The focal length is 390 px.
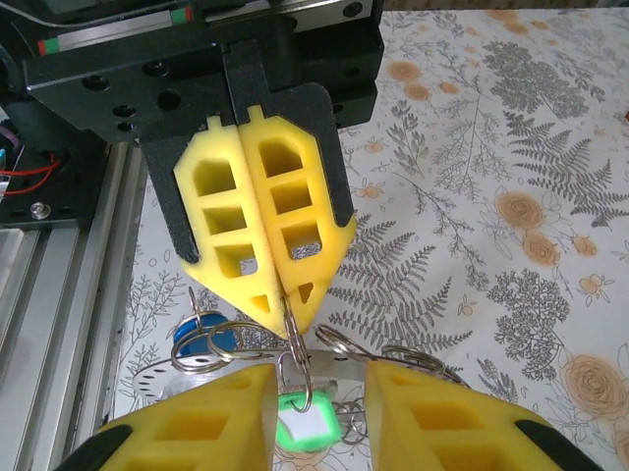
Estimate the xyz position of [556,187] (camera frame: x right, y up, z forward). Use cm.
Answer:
(22.0, 4.4, 35.0)

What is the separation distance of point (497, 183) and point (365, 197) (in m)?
0.126

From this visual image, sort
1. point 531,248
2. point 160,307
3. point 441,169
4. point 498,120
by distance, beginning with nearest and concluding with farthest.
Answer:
point 160,307
point 531,248
point 441,169
point 498,120

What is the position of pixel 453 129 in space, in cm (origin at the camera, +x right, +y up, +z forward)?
(13.9, 10.9, 39.1)

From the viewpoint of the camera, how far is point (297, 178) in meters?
0.104

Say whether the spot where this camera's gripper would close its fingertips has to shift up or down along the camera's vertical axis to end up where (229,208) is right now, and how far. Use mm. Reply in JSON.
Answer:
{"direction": "up", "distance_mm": 43}

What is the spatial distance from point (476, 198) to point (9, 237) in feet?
1.258

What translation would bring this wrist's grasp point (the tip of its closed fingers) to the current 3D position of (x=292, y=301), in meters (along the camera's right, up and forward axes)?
(-0.008, 0.017, 0.017)

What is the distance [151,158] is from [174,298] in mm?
192

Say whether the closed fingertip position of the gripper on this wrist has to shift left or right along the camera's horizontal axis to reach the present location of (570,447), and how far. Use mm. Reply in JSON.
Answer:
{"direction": "right", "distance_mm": 36}

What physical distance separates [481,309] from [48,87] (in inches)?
10.88

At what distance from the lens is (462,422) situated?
71 mm

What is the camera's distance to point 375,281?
287 millimetres

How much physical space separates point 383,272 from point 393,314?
1.35 inches

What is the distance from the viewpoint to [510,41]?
0.495 meters

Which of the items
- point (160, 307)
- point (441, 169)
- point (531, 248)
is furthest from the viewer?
point (441, 169)

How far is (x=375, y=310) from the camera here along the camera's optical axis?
0.274 metres

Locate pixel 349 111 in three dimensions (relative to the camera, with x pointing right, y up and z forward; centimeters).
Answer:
(1.2, 4.8, 15.0)

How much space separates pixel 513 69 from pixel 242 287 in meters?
0.486

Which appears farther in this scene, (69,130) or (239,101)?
(69,130)

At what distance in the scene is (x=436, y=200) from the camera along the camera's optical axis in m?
0.335

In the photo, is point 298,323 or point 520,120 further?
point 520,120

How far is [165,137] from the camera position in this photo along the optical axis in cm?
10.1

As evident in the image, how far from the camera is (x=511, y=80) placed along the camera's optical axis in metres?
0.445

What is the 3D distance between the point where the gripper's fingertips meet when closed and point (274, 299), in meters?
0.027

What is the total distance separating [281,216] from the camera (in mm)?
105
